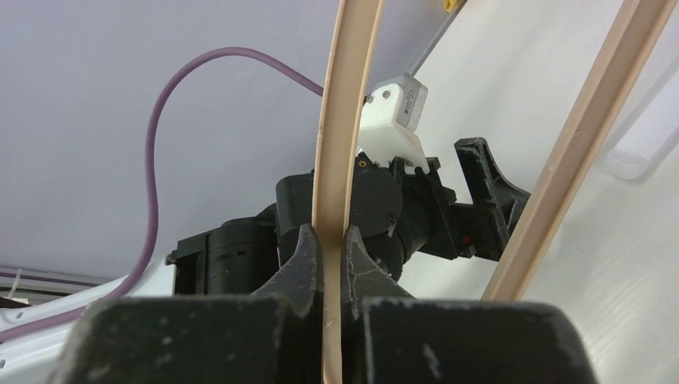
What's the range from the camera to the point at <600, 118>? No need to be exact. About 13 centimeters
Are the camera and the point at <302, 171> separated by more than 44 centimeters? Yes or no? Yes
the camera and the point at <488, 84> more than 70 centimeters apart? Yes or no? No
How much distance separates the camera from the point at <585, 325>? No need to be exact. About 31 centimeters
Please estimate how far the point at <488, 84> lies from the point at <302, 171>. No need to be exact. About 35 centimeters
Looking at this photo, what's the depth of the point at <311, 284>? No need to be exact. About 8 centimeters
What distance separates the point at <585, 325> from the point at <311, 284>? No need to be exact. About 34 centimeters
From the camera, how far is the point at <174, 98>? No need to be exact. About 49 centimeters
